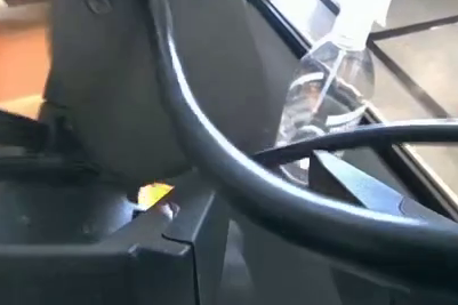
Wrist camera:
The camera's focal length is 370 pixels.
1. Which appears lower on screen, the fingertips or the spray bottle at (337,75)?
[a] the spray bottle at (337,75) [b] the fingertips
[b] the fingertips
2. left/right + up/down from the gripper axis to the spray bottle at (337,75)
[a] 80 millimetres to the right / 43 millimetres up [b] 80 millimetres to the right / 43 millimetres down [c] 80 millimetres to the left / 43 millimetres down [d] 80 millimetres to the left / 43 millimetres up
[b] 80 millimetres to the right / 43 millimetres down
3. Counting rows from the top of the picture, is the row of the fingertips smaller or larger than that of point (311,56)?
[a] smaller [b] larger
[b] larger
